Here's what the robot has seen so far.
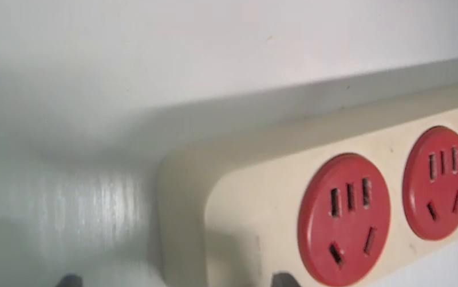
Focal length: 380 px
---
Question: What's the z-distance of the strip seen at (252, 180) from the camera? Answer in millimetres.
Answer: 104 millimetres

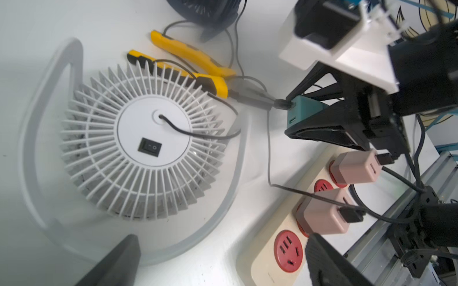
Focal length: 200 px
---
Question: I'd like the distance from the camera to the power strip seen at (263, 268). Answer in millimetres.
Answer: 199 millimetres

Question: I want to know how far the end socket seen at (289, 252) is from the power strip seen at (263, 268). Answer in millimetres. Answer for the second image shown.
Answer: 34 millimetres

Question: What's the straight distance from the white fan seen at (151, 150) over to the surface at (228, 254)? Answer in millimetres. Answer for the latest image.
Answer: 139 millimetres

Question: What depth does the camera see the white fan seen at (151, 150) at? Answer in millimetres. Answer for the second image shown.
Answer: 145 millimetres

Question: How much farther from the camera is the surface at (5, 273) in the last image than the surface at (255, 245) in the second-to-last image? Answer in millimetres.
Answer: 32 millimetres

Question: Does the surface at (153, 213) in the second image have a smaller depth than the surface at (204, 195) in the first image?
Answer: Nope

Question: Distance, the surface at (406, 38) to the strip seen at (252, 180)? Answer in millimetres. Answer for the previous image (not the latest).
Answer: 114 millimetres

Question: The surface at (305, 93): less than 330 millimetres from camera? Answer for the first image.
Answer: Yep

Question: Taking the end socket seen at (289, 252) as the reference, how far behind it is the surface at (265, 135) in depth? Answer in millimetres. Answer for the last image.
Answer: 72 millimetres

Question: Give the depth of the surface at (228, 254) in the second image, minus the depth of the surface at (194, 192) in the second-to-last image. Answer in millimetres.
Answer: 110 millimetres

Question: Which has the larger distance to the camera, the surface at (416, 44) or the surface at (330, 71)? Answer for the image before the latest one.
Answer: The surface at (416, 44)

